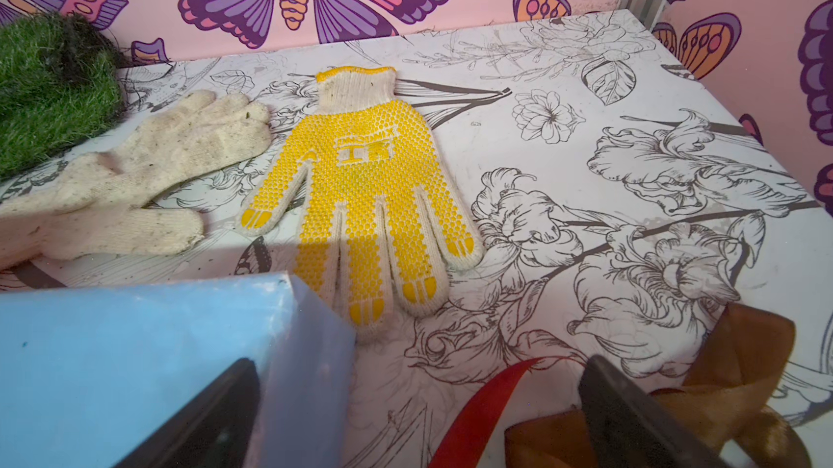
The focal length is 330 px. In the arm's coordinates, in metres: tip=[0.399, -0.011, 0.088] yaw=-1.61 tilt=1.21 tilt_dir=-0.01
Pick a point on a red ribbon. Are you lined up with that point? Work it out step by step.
Red ribbon: pixel (474, 420)
Going straight down, the gripper lands at: (433, 430)
Offset right in the picture ≈ 0.019 m
Offset up in the picture ≈ 0.002 m
Picture right, in the arm's axes = (cos(yaw), sin(yaw)) = (cos(-1.61), sin(-1.61)) = (-0.039, -0.999)
Picture up, in the arm's axes = (-sin(yaw), cos(yaw)) = (0.999, -0.039)
Move = offset right × picture right + offset up × picture up = 0.019 × (-0.039, -0.999) + 0.002 × (0.999, -0.039) = (0.001, -0.019) m
New position = tip + move = (0.399, -0.011) + (0.001, -0.019) = (0.400, -0.030) m
Distance to move = √(0.001² + (-0.019)²) = 0.019 m
Lined up (within 0.02 m)? 0.019 < 0.02, so yes
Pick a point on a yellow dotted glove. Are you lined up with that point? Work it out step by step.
Yellow dotted glove: pixel (367, 196)
Going straight down, the gripper lands at: (433, 430)
Offset right in the picture ≈ -0.043 m
Offset up in the picture ≈ 0.127 m
Picture right, in the arm's axes = (cos(yaw), sin(yaw)) = (cos(-1.61), sin(-1.61)) = (-0.039, -0.999)
Picture up, in the arm's axes = (-sin(yaw), cos(yaw)) = (0.999, -0.039)
Move = offset right × picture right + offset up × picture up = -0.043 × (-0.039, -0.999) + 0.127 × (0.999, -0.039) = (0.129, 0.038) m
New position = tip + move = (0.399, -0.011) + (0.129, 0.038) = (0.528, 0.027) m
Distance to move = √(0.129² + 0.038²) = 0.134 m
Lined up (within 0.02 m)? 0.134 ≥ 0.02, so no
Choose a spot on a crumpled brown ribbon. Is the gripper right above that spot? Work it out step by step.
Crumpled brown ribbon: pixel (749, 358)
Going straight down, the gripper lands at: (433, 430)
Offset right in the picture ≈ 0.138 m
Offset up in the picture ≈ 0.020 m
Picture right, in the arm's axes = (cos(yaw), sin(yaw)) = (cos(-1.61), sin(-1.61)) = (-0.039, -0.999)
Picture up, in the arm's axes = (-sin(yaw), cos(yaw)) = (0.999, -0.039)
Move = offset right × picture right + offset up × picture up = 0.138 × (-0.039, -0.999) + 0.020 × (0.999, -0.039) = (0.015, -0.139) m
New position = tip + move = (0.399, -0.011) + (0.015, -0.139) = (0.414, -0.150) m
Distance to move = √(0.015² + (-0.139)²) = 0.140 m
Lined up (within 0.02 m)? 0.140 ≥ 0.02, so no
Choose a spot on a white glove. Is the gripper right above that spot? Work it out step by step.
White glove: pixel (122, 185)
Going straight down, the gripper lands at: (433, 430)
Offset right in the picture ≈ -0.236 m
Offset up in the picture ≈ 0.146 m
Picture right, in the arm's axes = (cos(yaw), sin(yaw)) = (cos(-1.61), sin(-1.61)) = (-0.039, -0.999)
Picture up, in the arm's axes = (-sin(yaw), cos(yaw)) = (0.999, -0.039)
Move = offset right × picture right + offset up × picture up = -0.236 × (-0.039, -0.999) + 0.146 × (0.999, -0.039) = (0.155, 0.230) m
New position = tip + move = (0.399, -0.011) + (0.155, 0.230) = (0.554, 0.219) m
Distance to move = √(0.155² + 0.230²) = 0.277 m
Lined up (within 0.02 m)? 0.277 ≥ 0.02, so no
